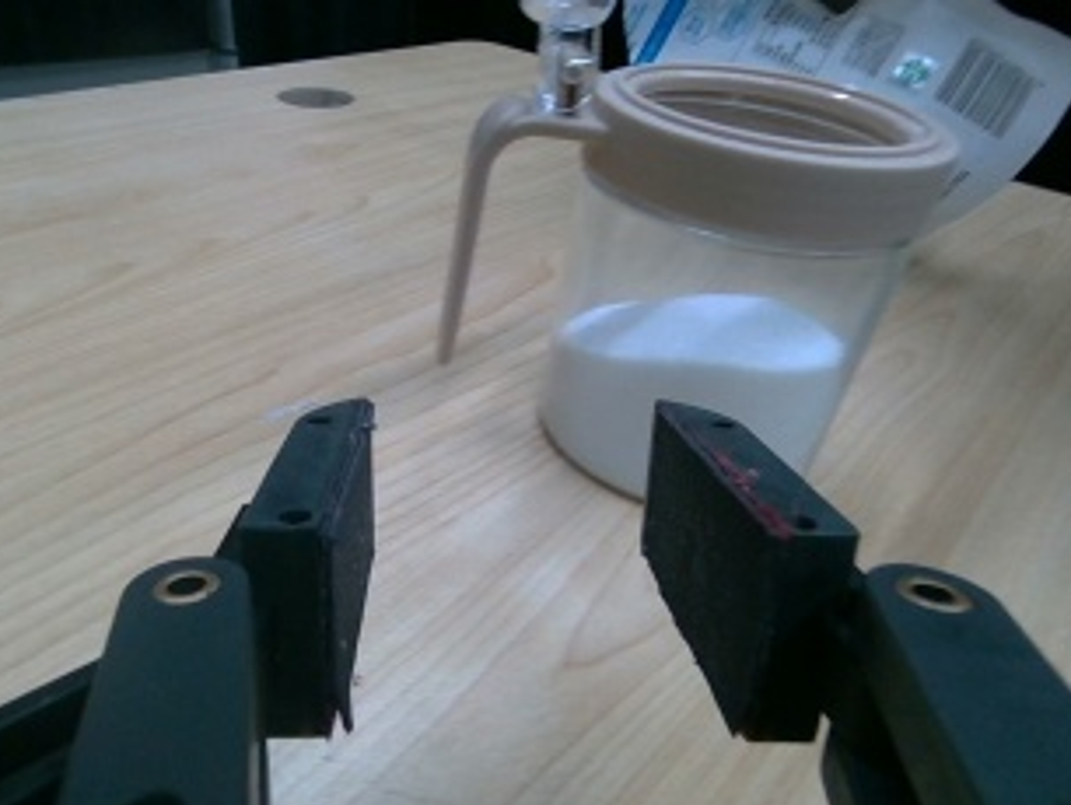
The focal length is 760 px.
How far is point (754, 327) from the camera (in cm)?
16.7
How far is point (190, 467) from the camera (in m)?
0.198
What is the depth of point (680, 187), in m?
0.153
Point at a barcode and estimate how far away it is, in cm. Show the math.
Pixel: (985, 89)
Edge pixels: (955, 67), (1019, 110)
Apparent span = sqrt((1019 - 955)**2 + (110 - 67)**2) = 77 px
True span ~ 3.0 cm
Depth = focal length * true span / apparent span = 760 * 3.0 / 77 = 29.6 cm
